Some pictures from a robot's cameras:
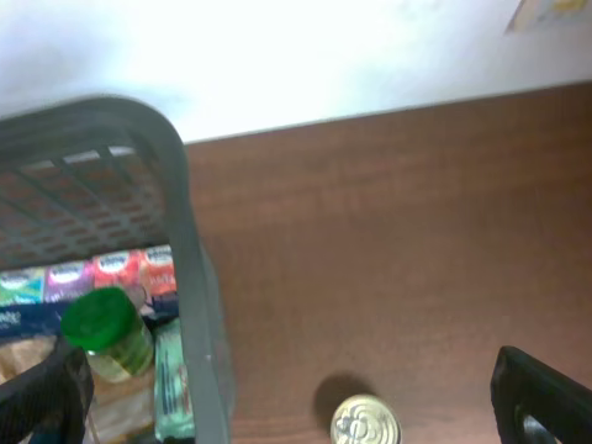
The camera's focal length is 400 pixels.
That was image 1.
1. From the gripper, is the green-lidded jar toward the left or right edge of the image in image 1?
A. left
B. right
A. left
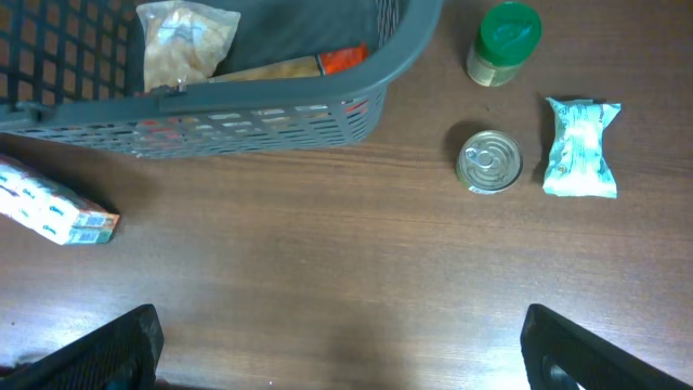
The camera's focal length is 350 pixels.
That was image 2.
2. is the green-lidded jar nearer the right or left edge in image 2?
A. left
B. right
B. right
